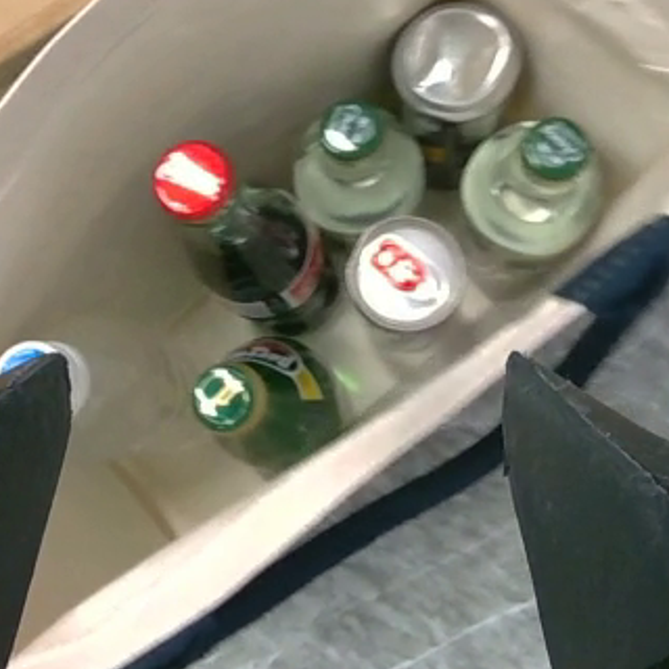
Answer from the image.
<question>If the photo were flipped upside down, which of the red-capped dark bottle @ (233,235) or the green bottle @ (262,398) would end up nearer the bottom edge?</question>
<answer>The red-capped dark bottle.</answer>
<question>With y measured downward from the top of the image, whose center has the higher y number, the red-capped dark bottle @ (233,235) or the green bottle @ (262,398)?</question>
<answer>The green bottle.</answer>
